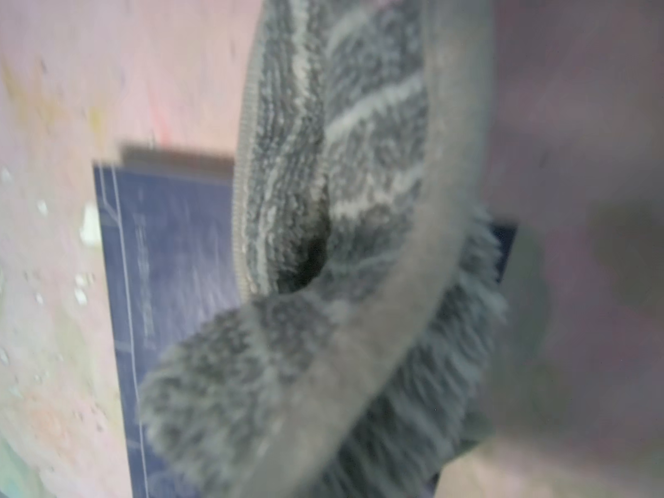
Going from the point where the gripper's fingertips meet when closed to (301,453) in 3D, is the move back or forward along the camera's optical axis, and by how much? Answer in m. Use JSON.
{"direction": "back", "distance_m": 0.048}

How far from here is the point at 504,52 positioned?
70 mm

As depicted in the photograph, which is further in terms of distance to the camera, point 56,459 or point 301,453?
point 56,459

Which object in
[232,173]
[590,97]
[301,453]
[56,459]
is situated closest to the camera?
[301,453]

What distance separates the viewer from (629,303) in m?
0.077

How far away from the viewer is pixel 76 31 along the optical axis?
90 mm

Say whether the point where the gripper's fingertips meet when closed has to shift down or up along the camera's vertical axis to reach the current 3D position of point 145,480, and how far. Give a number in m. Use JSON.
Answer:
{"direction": "down", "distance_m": 0.054}

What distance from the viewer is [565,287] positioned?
7.9 centimetres

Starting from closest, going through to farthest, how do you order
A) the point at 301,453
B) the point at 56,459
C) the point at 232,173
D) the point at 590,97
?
the point at 301,453
the point at 590,97
the point at 232,173
the point at 56,459

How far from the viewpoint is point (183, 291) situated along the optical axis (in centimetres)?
10.4

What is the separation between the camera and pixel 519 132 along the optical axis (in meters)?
0.073

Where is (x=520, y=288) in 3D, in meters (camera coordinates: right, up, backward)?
(0.051, -0.010, -0.081)

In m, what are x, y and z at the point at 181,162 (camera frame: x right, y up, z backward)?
(-0.053, 0.028, -0.093)

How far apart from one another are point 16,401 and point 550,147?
286 mm

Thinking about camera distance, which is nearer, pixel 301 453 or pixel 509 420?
pixel 301 453

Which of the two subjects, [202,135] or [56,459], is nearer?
[202,135]

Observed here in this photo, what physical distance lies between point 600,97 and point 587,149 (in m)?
0.010

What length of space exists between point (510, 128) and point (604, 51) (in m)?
0.020

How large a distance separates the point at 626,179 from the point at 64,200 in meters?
0.185

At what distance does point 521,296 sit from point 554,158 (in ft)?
0.110

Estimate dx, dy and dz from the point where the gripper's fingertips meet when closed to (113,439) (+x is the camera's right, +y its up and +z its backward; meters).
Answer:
(-0.112, -0.046, -0.047)

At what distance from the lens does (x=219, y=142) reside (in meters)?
0.089

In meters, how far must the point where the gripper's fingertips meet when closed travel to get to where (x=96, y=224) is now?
0.110

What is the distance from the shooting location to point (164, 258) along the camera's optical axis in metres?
0.102

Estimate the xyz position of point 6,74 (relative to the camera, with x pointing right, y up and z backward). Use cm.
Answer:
(-12.9, 6.4, -10.0)

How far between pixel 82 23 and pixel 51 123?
0.125ft

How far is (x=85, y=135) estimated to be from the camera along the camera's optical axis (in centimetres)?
9.9
